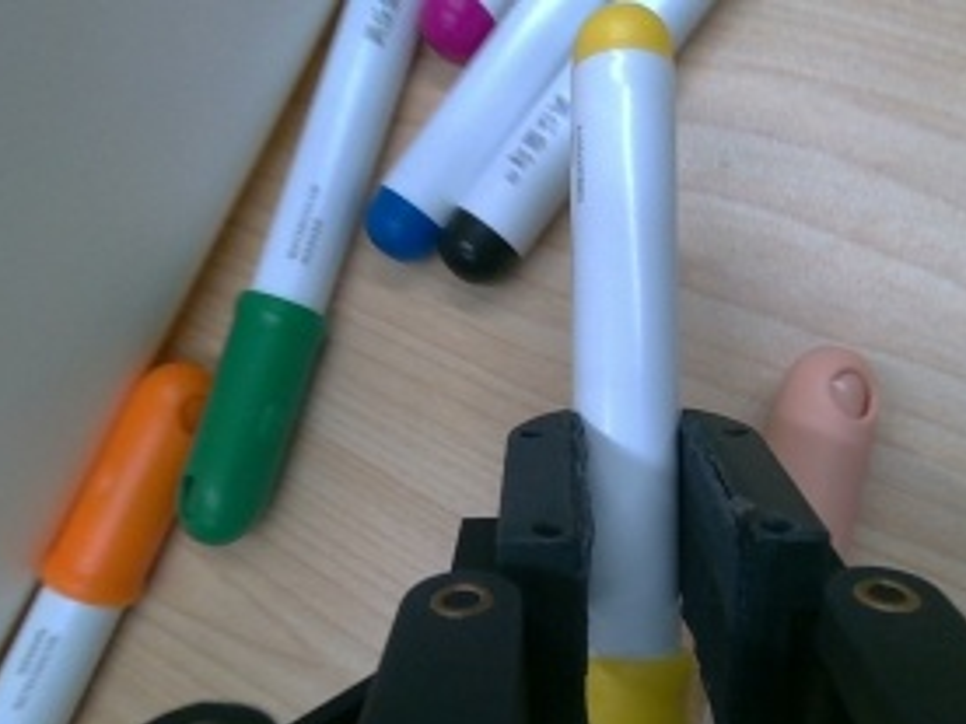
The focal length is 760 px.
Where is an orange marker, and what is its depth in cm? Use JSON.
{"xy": [96, 568], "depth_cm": 14.0}
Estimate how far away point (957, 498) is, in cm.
12.9
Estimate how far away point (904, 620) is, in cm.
6.6
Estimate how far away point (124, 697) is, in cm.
15.1
